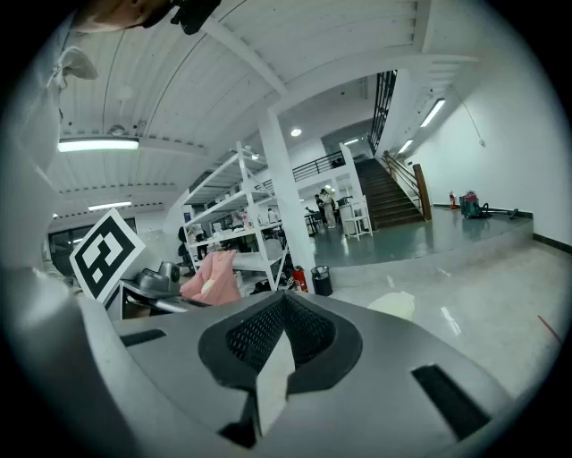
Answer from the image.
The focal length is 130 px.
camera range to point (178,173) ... 2.65 m
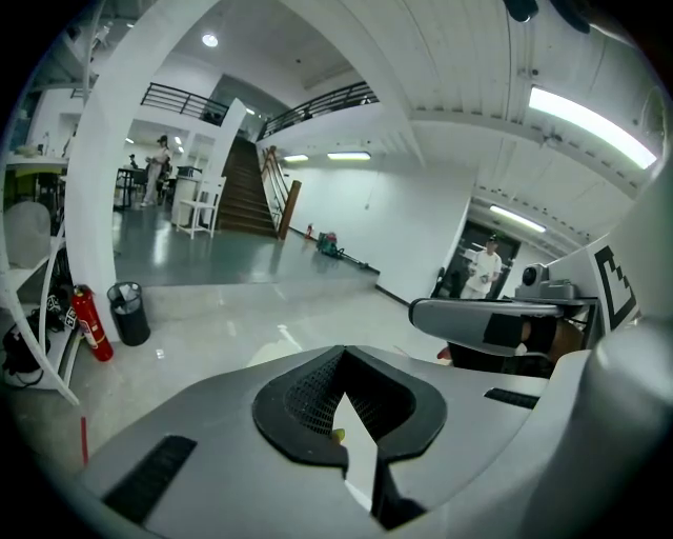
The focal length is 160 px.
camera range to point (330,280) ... 2.09 m
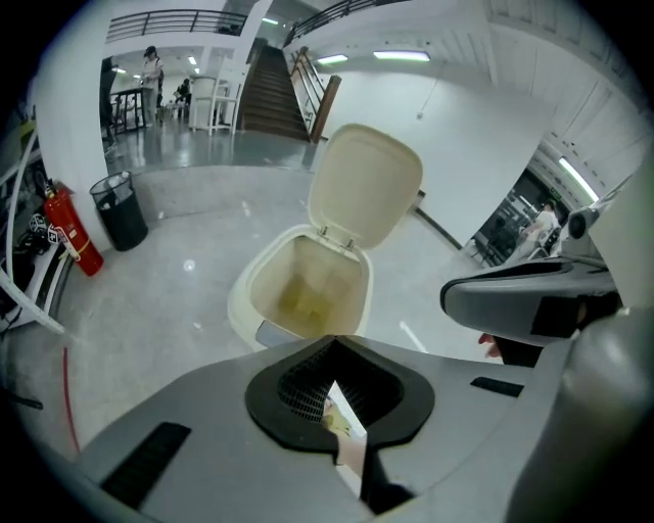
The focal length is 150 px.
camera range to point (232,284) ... 0.58 m
